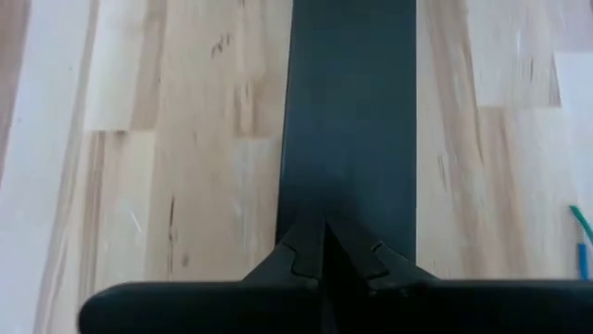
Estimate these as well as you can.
1. How far is pixel (263, 203) away from pixel (180, 258)? Give it in inches.
1.6 inches
2. Please tell me the depth of pixel (258, 136) as seen from the camera. Give it in inches.
5.0 inches
3. What's the distance to pixel (42, 298) from the camera position? Give it in inches.
4.9 inches
4. Say the depth of pixel (180, 258). Give it in inches.
4.8 inches
5. If you measured straight from pixel (15, 186) to pixel (135, 129) with a ruler, what would you get? Give it in inches.
2.3 inches
6. how far is it pixel (258, 136) to pixel (42, 298)
Give it in inches.
4.4 inches
